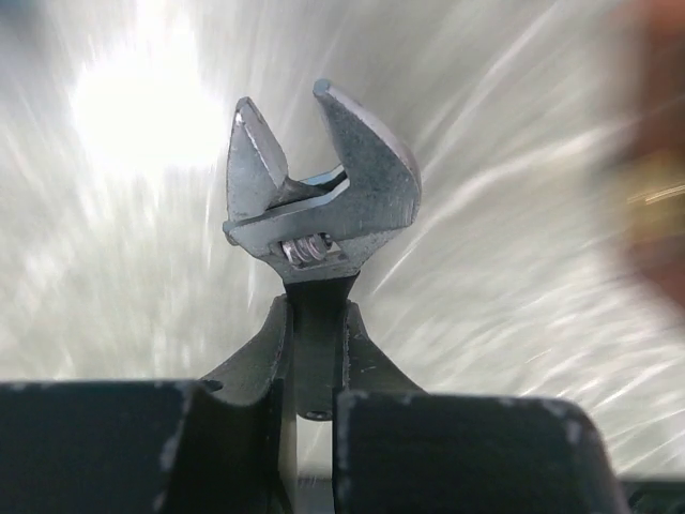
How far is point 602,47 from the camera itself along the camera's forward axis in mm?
196

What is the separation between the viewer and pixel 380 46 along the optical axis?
18.1cm

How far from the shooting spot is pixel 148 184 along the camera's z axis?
199mm

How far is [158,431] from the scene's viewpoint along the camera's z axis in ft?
0.103

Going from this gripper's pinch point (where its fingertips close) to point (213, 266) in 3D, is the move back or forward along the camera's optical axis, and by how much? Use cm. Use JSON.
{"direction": "forward", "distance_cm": 7.9}

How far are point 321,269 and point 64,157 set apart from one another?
14.5cm

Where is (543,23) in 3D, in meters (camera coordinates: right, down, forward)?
(0.091, -0.106, 0.186)

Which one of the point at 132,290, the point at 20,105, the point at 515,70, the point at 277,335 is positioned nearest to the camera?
the point at 277,335

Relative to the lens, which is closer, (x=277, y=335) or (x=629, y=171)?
(x=277, y=335)

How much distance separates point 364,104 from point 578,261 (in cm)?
17.5

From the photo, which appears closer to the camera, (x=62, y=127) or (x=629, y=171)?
(x=62, y=127)

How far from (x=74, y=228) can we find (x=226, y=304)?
0.283 ft

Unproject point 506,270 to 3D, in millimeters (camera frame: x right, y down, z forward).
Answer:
(104, 7, 262)

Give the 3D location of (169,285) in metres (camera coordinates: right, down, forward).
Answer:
(-0.095, 0.014, 0.231)

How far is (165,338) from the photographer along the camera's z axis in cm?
25.1

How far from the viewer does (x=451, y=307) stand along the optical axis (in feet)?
0.891

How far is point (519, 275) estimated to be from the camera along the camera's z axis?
0.266 m

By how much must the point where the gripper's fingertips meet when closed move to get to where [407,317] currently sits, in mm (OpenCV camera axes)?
(49, 20, 121)

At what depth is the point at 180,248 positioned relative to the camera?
0.220 m

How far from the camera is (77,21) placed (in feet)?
0.526

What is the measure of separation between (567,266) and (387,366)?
22.7 cm

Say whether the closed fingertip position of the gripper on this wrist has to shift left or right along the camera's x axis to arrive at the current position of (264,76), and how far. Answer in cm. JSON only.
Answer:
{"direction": "left", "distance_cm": 2.7}

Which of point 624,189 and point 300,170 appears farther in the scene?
point 624,189

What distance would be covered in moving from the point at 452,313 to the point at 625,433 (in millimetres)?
266

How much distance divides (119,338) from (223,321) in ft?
0.202

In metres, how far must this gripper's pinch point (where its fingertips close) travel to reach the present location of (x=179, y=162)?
0.105

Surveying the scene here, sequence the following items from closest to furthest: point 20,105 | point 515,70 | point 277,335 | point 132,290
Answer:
1. point 277,335
2. point 20,105
3. point 515,70
4. point 132,290
